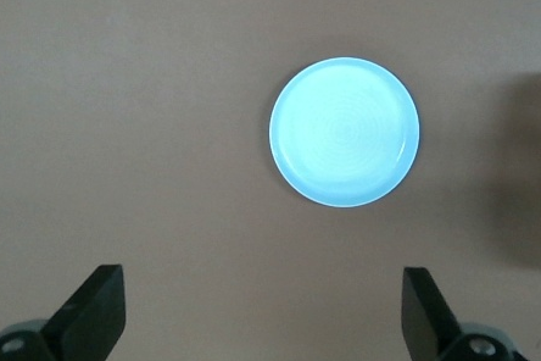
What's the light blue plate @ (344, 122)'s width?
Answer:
18.6 cm.
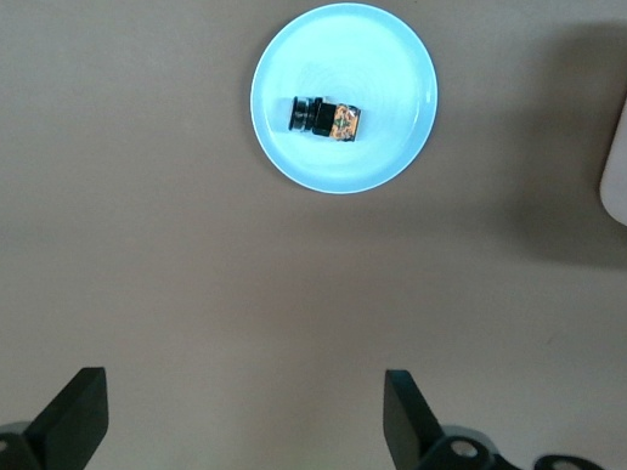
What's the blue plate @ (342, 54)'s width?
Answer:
18.6 cm.
